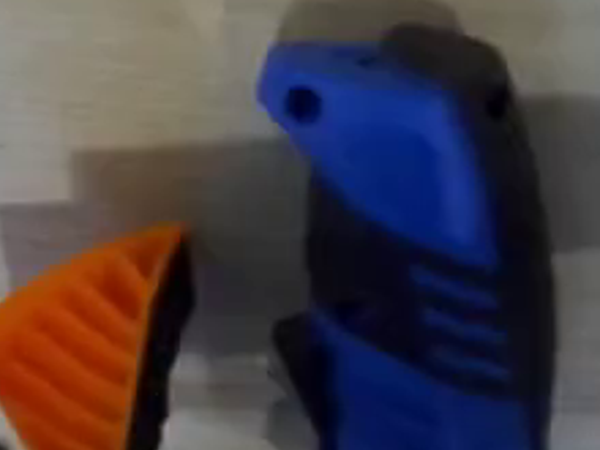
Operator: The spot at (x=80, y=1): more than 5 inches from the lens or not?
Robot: Yes
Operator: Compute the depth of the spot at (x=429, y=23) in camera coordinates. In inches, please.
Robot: 7.6 inches
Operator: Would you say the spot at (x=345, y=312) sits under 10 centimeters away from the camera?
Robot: No
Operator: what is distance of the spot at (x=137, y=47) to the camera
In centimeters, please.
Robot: 19.3 centimeters
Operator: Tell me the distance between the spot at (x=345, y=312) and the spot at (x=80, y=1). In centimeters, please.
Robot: 7.7 centimeters
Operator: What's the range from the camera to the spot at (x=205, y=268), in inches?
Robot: 8.4 inches
